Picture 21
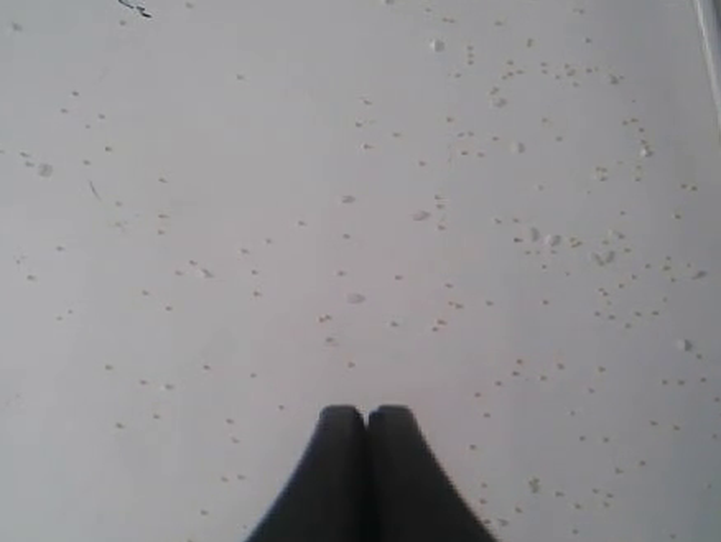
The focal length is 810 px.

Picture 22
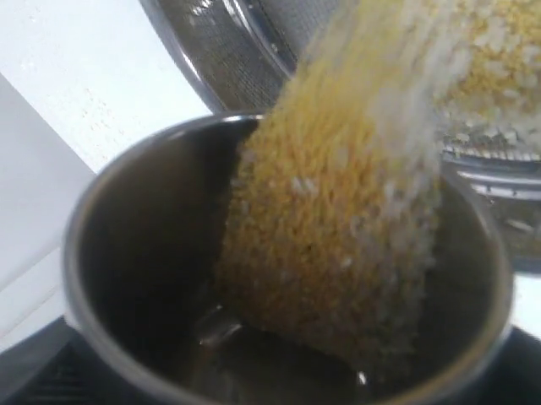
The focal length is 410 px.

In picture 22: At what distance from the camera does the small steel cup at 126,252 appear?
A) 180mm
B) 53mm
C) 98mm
C
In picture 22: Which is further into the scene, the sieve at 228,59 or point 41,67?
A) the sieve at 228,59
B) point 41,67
B
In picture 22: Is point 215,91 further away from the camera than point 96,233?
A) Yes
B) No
A
